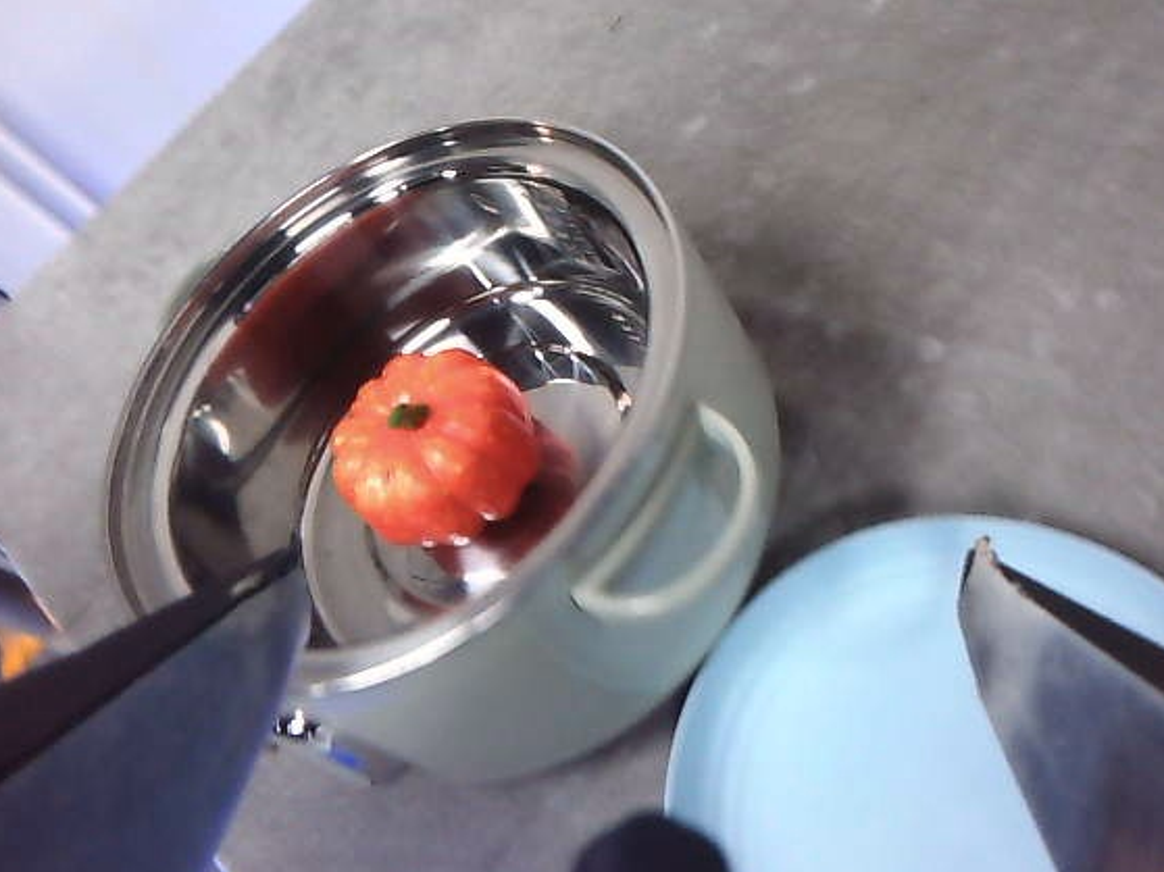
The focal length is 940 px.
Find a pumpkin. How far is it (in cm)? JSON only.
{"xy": [434, 448], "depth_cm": 35.1}
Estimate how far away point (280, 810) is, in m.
0.422
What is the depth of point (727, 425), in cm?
29.1
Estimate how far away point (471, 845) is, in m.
0.381
